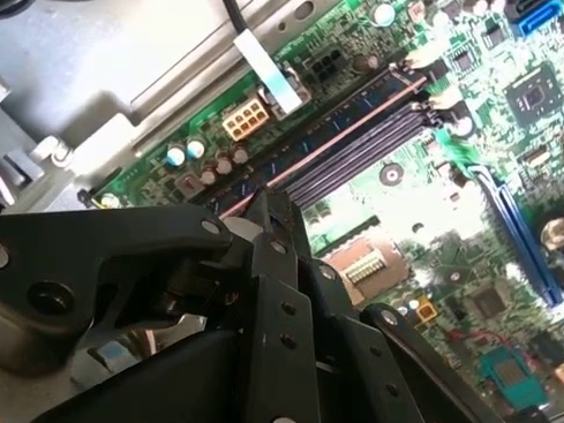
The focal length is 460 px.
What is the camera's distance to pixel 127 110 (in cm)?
21.8

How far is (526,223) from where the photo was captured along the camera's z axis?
0.808 ft

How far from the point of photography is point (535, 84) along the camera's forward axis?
0.214 metres

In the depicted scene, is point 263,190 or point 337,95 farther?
point 337,95

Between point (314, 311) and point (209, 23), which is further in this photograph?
point (209, 23)

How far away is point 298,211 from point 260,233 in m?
0.028

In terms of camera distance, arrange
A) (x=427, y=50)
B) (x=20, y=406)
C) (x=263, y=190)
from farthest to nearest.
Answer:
(x=427, y=50) → (x=263, y=190) → (x=20, y=406)

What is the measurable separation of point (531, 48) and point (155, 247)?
0.194m

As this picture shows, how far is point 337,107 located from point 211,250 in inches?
4.57

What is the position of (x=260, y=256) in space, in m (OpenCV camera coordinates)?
(-0.006, 0.011, 0.114)

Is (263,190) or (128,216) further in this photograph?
(263,190)

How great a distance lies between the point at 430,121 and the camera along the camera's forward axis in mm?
205

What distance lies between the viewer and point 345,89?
0.206 m

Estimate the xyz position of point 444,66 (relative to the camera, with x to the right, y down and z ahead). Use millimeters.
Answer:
(65, -58, 190)

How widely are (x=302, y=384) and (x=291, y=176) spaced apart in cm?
15.5

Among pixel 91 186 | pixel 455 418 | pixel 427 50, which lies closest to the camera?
pixel 455 418

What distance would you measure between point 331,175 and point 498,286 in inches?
4.93

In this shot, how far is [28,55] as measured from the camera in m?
0.205

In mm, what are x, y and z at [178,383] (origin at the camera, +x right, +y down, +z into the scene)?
(-16, 27, 69)

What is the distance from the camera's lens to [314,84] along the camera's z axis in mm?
205

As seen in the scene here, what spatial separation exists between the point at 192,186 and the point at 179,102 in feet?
0.130

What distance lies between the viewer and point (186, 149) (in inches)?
8.14

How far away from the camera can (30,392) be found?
0.204 feet
